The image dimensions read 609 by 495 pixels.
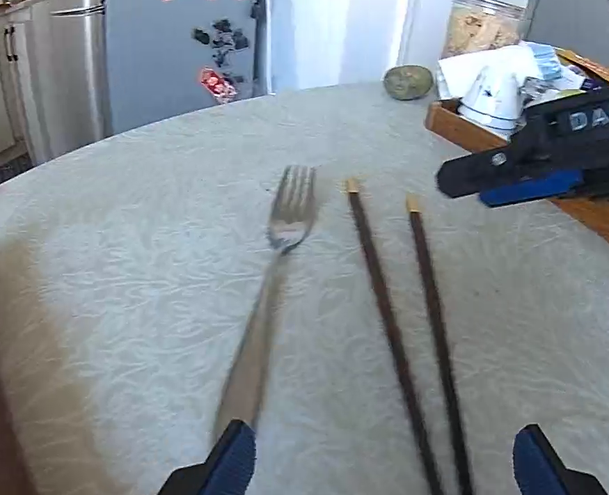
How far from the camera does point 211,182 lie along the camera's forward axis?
315mm

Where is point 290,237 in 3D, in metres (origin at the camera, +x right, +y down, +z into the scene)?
(-0.008, -0.006, 0.258)

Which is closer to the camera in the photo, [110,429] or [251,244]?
[110,429]

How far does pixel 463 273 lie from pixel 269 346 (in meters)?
0.123

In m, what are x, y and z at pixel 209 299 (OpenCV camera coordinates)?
(-0.050, 0.026, 0.218)

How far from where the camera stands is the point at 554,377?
178 millimetres

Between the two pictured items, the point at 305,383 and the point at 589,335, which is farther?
the point at 589,335

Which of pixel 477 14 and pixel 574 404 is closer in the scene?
pixel 574 404

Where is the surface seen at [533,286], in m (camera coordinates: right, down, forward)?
(0.138, 0.021, 0.232)

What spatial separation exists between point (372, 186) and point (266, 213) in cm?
8.6

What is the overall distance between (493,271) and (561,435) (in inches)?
4.46

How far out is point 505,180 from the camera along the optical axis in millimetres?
167

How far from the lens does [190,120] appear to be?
415 mm

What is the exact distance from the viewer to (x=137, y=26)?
0.719 m

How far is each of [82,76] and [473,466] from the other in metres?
0.912

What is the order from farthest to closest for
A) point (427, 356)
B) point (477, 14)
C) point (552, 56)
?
point (477, 14)
point (552, 56)
point (427, 356)

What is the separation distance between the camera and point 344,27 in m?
0.794

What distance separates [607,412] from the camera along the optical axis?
16.0 cm

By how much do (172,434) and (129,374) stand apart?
39 mm

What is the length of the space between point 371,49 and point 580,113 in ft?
2.779

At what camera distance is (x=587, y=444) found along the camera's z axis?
5.78 inches

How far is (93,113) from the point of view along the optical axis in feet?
2.498

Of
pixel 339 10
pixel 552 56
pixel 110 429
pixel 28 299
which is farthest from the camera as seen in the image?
pixel 339 10
